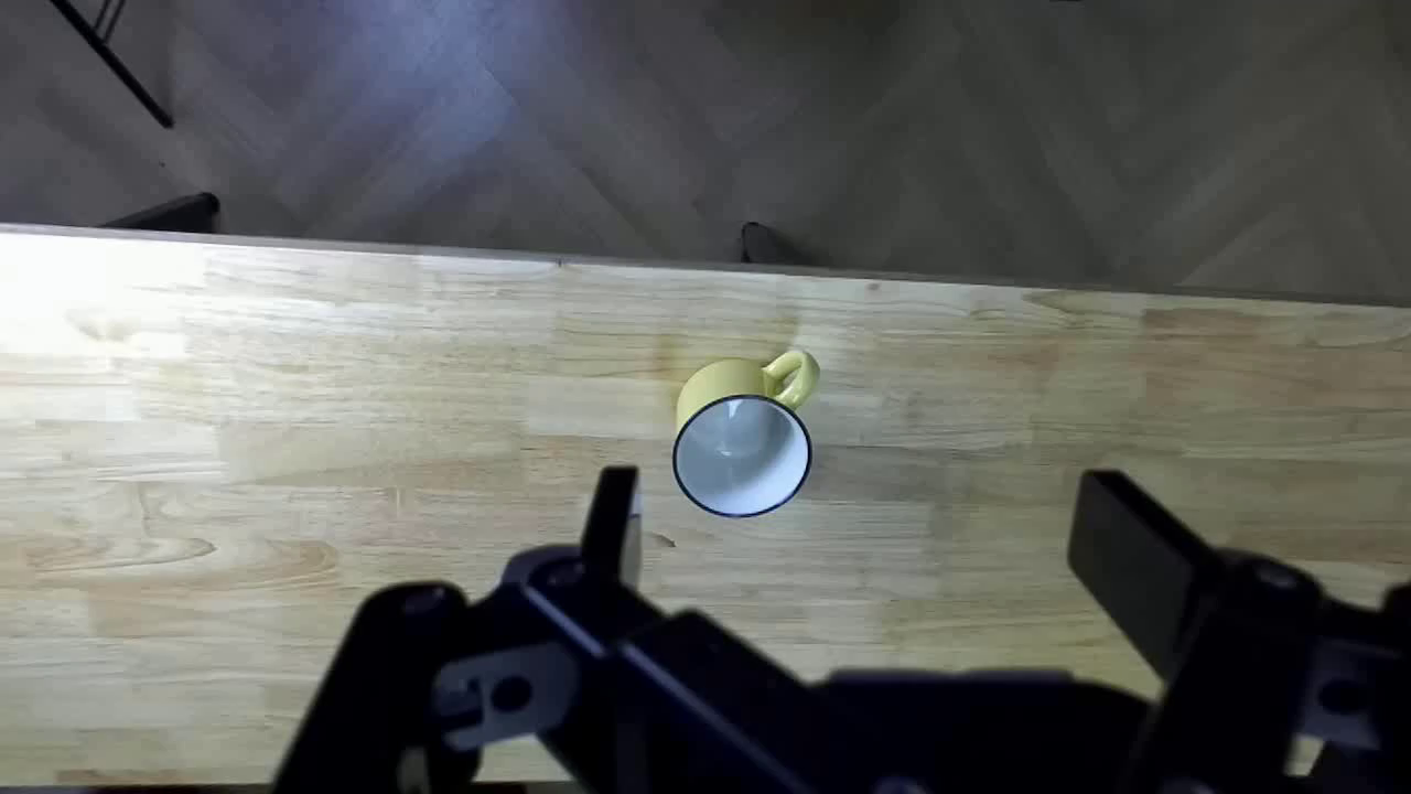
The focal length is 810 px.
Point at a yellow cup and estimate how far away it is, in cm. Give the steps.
Location: (740, 448)
Edges: (736, 517), (749, 360)
Apparent size = √((749 - 736)² + (517 - 360)²) = 158 px
Real size ≈ 11.7 cm
Depth = focal length × real size / apparent size = 810 × 11.7 / 158 = 60.0 cm
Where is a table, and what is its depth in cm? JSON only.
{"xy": [330, 441], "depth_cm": 62.2}
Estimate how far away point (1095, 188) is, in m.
1.367
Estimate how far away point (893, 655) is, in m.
0.750
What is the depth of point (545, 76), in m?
1.232
